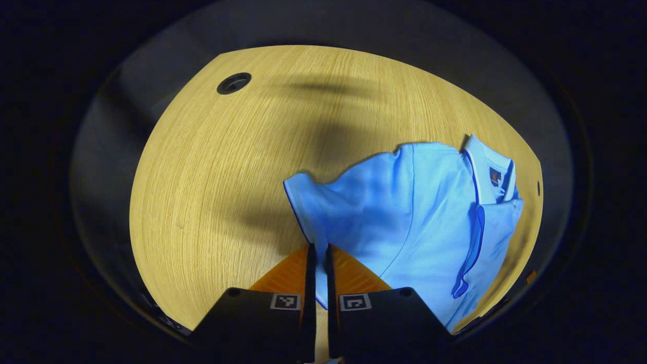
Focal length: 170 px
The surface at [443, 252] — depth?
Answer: 13.6 centimetres
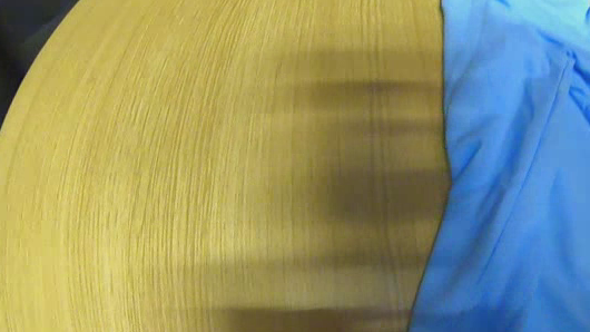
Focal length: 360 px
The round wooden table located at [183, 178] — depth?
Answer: 23.7 centimetres
